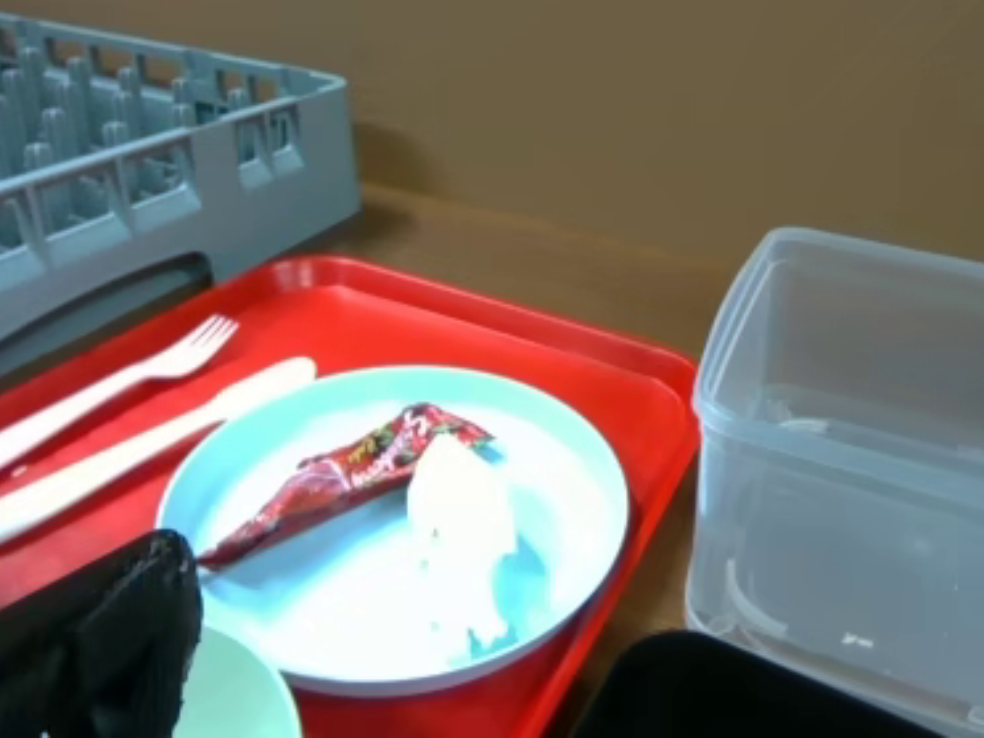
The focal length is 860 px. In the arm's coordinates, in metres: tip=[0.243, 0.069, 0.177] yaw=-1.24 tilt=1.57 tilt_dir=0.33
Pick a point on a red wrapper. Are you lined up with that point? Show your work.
Red wrapper: at (350, 474)
Where the gripper would land if lowered vertically: below the picture
Error right in the picture ≈ -0.096 m
Error up in the picture ≈ 0.224 m
Picture right, in the arm's axes = (cos(yaw), sin(yaw)) = (cos(-1.24), sin(-1.24)) = (0.325, -0.946)
Picture up, in the arm's axes = (-sin(yaw), cos(yaw)) = (0.946, 0.325)
Move = error right × picture right + error up × picture up = -0.096 × (0.325, -0.946) + 0.224 × (0.946, 0.325) = (0.181, 0.164) m
New position = tip + move = (0.243, 0.069) + (0.181, 0.164) = (0.424, 0.233) m
Length of the move = √(0.181² + 0.164²) = 0.244 m
Lined up (within 0.02 m)? 0.244 ≥ 0.02, so no
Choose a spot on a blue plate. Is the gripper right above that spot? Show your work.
Blue plate: at (321, 596)
Where the gripper would land if lowered vertically: below the picture
Error right in the picture ≈ -0.092 m
Error up in the picture ≈ 0.167 m
Picture right, in the arm's axes = (cos(yaw), sin(yaw)) = (cos(-1.24), sin(-1.24)) = (0.325, -0.946)
Picture up, in the arm's axes = (-sin(yaw), cos(yaw)) = (0.946, 0.325)
Move = error right × picture right + error up × picture up = -0.092 × (0.325, -0.946) + 0.167 × (0.946, 0.325) = (0.128, 0.141) m
New position = tip + move = (0.243, 0.069) + (0.128, 0.141) = (0.371, 0.210) m
Length of the move = √(0.128² + 0.141²) = 0.190 m
Lined up (within 0.02 m)? 0.190 ≥ 0.02, so no
